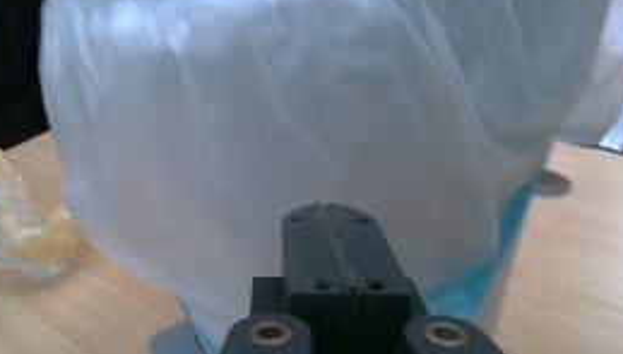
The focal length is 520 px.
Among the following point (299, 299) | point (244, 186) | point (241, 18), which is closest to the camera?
point (299, 299)

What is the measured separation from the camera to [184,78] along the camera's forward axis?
14.0 cm

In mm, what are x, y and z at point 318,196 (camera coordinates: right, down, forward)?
(2, 6, 161)

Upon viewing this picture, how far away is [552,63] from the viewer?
0.575ft

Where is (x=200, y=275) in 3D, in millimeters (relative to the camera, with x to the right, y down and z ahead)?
(-43, 38, 197)

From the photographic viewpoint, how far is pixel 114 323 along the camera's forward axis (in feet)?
1.190

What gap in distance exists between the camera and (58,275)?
16.22 inches

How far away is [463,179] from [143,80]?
10.6 centimetres

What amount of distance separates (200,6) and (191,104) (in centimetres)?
2.6

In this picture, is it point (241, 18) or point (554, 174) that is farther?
point (554, 174)

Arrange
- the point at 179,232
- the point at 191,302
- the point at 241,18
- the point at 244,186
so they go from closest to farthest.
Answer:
the point at 241,18 < the point at 244,186 < the point at 179,232 < the point at 191,302

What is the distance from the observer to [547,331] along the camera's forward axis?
1.101ft

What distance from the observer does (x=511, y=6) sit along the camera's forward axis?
0.531 ft

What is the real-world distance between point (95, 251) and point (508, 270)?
0.331 meters

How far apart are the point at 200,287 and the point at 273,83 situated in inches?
3.91

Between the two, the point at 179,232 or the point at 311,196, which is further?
the point at 179,232

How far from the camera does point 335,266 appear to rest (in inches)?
3.46

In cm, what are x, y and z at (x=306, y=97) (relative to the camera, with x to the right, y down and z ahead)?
(-0.2, -2.1, 14.3)

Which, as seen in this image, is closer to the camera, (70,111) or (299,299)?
(299,299)

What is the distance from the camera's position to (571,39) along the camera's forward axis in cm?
17.8

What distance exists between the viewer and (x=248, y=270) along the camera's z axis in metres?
0.182

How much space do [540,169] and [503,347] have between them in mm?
158

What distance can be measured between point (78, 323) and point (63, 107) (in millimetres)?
245
